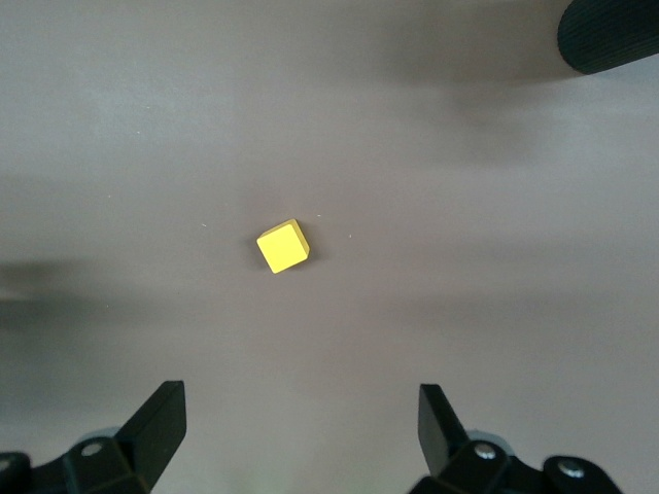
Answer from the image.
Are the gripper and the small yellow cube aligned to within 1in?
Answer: no
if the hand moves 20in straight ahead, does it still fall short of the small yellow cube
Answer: no
